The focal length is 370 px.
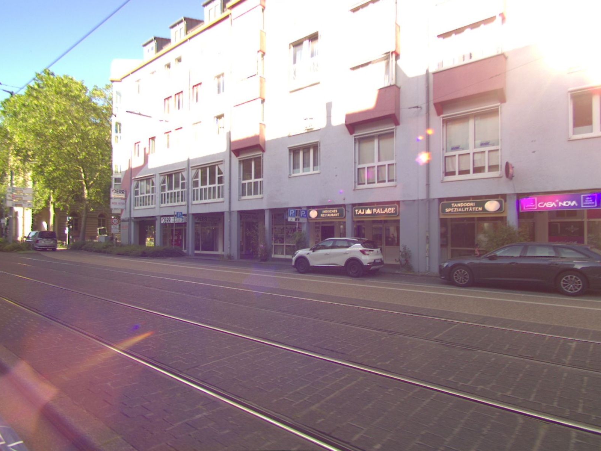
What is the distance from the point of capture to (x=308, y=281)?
13833mm

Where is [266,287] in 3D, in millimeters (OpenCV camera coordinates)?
(-1061, 1853, 11528)

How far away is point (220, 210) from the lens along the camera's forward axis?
24.7 meters

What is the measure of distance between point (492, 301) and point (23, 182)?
51.5 metres

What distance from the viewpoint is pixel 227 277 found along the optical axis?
1435 cm

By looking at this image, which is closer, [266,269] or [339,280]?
[339,280]

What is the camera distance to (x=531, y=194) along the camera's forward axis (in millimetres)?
14042

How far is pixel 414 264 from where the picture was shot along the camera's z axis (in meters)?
16.4

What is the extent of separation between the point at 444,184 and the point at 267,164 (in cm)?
1031

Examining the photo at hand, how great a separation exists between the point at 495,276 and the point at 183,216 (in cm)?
2079

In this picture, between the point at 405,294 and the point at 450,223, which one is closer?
the point at 405,294

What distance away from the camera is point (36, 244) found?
33.5 meters

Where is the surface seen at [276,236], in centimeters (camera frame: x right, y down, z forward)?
(-165, 74, 2550)

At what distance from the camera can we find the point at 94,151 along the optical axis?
123 ft

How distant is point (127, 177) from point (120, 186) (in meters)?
1.93

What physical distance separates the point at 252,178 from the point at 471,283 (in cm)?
1661

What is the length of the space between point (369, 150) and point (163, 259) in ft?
52.4

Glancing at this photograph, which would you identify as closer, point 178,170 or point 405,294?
point 405,294

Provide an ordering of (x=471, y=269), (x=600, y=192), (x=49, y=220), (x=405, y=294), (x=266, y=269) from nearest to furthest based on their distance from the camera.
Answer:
(x=405, y=294) < (x=471, y=269) < (x=600, y=192) < (x=266, y=269) < (x=49, y=220)

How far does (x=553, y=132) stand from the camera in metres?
13.4

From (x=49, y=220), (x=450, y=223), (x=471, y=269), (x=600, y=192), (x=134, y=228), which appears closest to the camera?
(x=471, y=269)

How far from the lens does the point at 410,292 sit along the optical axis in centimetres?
1139

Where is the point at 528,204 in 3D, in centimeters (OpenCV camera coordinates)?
(983, -88, 1672)
